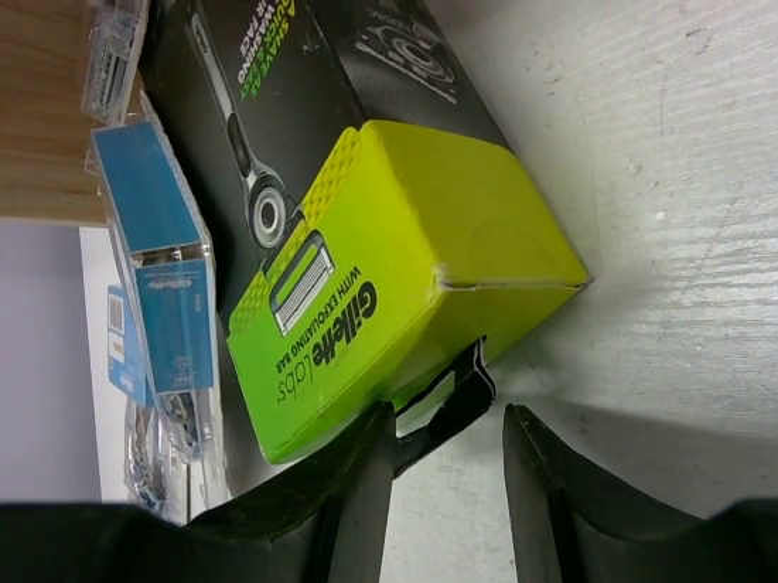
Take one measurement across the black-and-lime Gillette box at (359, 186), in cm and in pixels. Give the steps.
Real size ~ 9.9 cm
Endpoints: (211, 234), (505, 140)
Apparent size = sqrt((505 - 211)**2 + (234 - 140)**2) = 309 px
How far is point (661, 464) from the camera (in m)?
0.137
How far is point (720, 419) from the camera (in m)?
0.127
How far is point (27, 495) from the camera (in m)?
0.526
